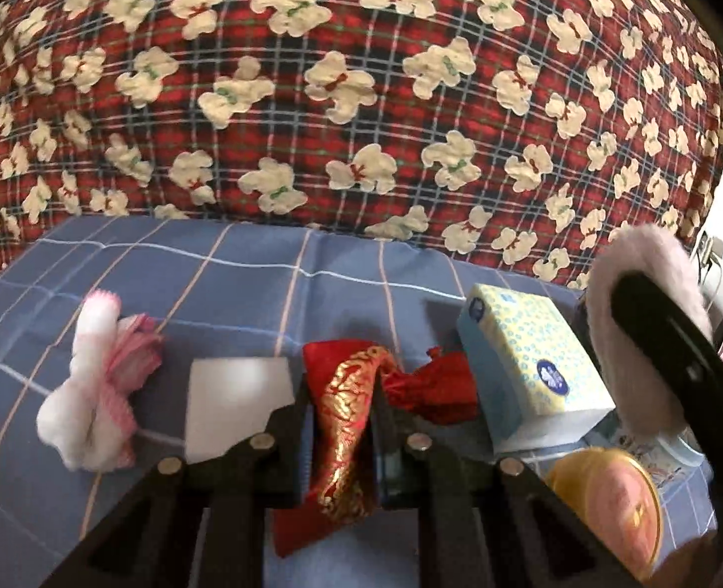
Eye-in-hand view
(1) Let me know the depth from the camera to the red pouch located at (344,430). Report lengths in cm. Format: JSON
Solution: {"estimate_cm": 8.8}
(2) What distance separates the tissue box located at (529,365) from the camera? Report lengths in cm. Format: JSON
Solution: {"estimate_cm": 16.8}
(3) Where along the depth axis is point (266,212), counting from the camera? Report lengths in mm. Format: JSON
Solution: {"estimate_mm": 335}
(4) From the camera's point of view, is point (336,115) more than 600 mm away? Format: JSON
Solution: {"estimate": false}
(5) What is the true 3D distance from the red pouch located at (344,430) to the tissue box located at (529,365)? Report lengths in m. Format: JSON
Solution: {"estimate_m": 0.137}
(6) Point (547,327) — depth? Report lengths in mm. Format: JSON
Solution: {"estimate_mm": 205}
